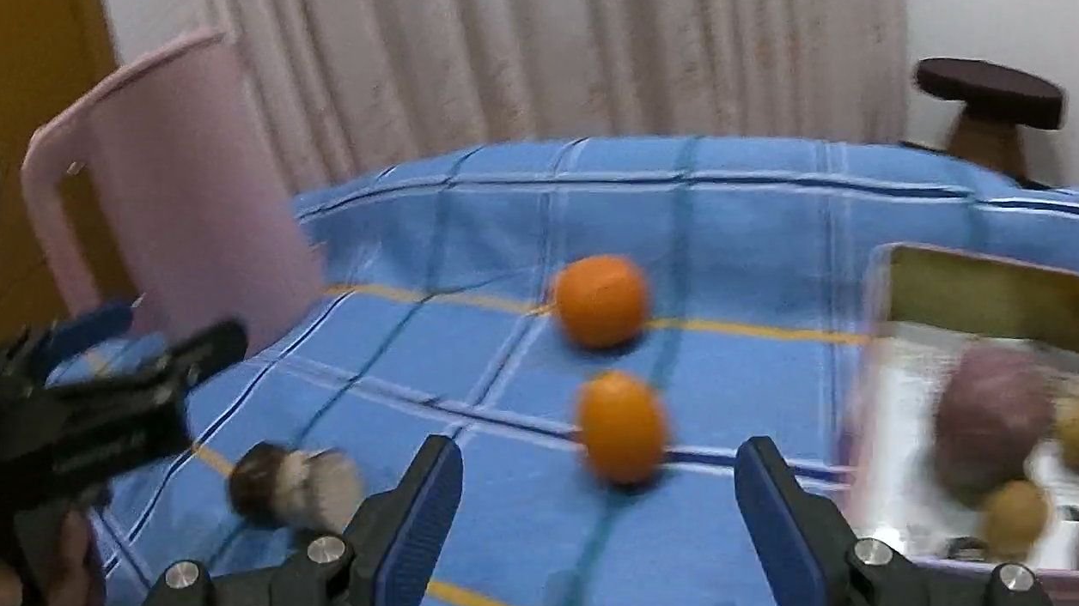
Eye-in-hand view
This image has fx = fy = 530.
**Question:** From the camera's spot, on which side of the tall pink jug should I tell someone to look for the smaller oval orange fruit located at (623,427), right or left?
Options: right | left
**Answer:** right

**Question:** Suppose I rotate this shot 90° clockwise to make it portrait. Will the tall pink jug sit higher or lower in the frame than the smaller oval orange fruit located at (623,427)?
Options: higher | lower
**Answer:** higher

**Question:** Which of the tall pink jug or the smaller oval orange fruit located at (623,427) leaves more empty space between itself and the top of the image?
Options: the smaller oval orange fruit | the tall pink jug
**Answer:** the smaller oval orange fruit

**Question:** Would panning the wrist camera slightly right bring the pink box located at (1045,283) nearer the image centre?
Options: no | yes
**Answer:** yes

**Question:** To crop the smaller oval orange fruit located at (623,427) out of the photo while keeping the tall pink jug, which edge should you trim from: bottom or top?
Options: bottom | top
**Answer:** bottom

